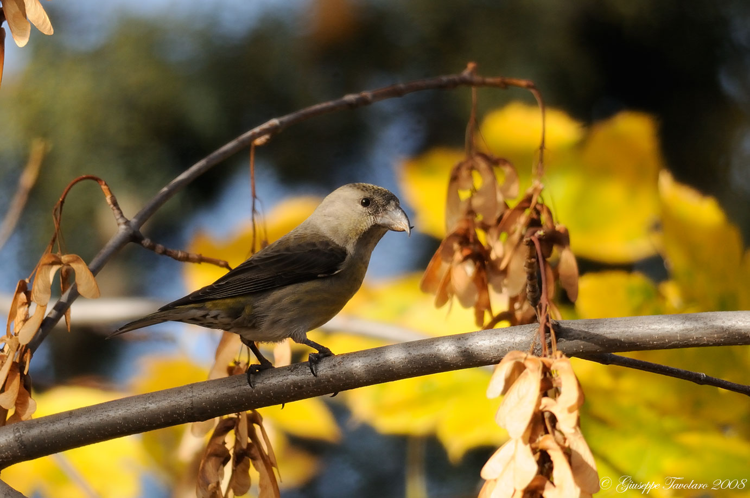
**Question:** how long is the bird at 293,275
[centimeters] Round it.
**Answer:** Somewhere around 16 cm.

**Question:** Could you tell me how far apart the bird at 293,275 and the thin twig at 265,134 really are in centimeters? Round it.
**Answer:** About 8 cm apart.

